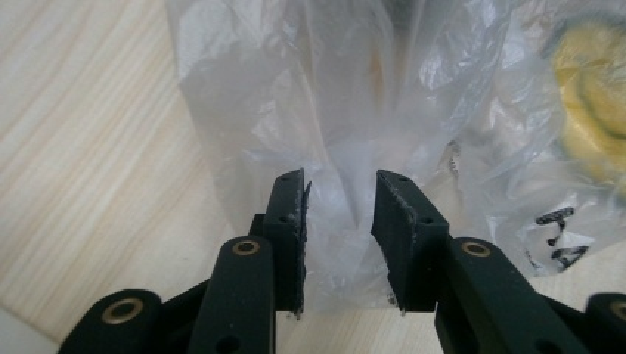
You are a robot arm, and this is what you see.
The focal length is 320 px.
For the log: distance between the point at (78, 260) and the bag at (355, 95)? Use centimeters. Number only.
16.0

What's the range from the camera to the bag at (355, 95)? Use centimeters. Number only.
16.8

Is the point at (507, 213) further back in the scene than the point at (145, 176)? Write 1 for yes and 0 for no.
0

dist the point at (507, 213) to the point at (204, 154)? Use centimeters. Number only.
14.5

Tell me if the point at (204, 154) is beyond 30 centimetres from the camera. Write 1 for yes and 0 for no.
0

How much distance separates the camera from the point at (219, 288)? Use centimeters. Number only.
5.8

